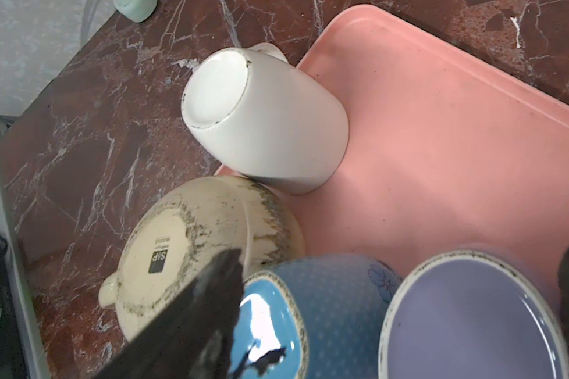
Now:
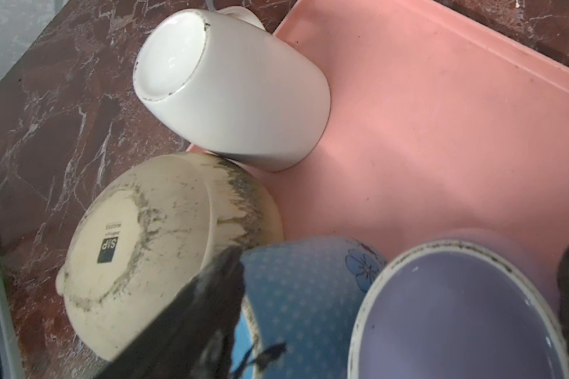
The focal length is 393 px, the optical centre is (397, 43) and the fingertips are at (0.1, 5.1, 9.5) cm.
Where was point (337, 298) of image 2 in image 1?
[364, 305]
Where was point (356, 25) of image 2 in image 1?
[372, 61]
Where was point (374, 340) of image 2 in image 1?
[401, 336]
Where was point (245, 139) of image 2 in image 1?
[276, 164]
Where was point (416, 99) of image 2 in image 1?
[427, 129]
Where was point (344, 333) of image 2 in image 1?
[371, 334]
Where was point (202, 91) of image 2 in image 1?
[243, 120]
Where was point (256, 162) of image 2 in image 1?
[281, 185]
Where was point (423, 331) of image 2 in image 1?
[442, 328]
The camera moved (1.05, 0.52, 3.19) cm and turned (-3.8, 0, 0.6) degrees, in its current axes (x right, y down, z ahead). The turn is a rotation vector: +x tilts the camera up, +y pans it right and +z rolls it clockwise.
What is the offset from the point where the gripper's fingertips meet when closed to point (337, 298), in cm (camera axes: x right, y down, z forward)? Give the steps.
Match in image 1: (364, 305)
Lens distortion: small
With the camera's turn undone = (364, 305) rotated by (3.8, 0, -0.6) degrees = (368, 269)
Parallax in x = 368 - 337 = 31 px
Pixels from centre = 368 - 397 = -29 px
Depth = (focal length * move right - pixels from centre * move ahead) / parallax = (393 * 1.05 - (-29) * 3.19) / 31 = (412.65 - (-92.51)) / 31 = 505.16 / 31 = 16.3 cm
Right of the camera: about -2.5 cm
Down from the camera: about 9.9 cm
From the fingertips = (right, down, depth) - fingertips = (-2.5, 9.9, 16.3) - (0.1, 5.1, 9.5) = (-2.6, 4.8, 6.8) cm
Would the fingertips close on that exact spot? no
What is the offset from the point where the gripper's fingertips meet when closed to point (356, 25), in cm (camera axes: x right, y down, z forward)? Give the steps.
Match in image 1: (372, 61)
Lens distortion: small
With the camera's turn undone = (372, 61) rotated by (3.8, 0, -0.6) degrees = (372, 35)
Parallax in x = 372 - 356 = 16 px
Pixels from centre = 372 - 397 = -25 px
Depth = (focal length * move right - pixels from centre * move ahead) / parallax = (393 * 1.05 - (-25) * 3.19) / 16 = (412.65 - (-79.75)) / 16 = 492.4 / 16 = 30.8 cm
Right of the camera = (x - centre x) * depth / focal length = (356 - 397) * 30.8 / 393 = -3.2 cm
Down from the camera = (y - centre y) * depth / focal length = (25 - 43) * 30.8 / 393 = -1.4 cm
From the fingertips = (right, down, depth) - fingertips = (-3.2, -1.4, 30.8) - (0.1, 5.1, 9.5) = (-3.3, -6.5, 21.3) cm
Would the fingertips close on that exact spot? no
